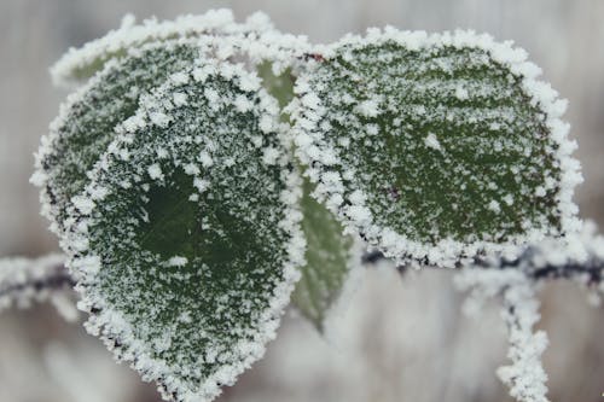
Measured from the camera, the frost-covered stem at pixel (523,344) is 0.183 m away.
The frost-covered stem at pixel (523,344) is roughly 0.006 m across.
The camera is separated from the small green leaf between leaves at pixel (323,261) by 0.177 m.
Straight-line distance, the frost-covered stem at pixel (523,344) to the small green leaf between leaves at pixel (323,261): 0.037 m.
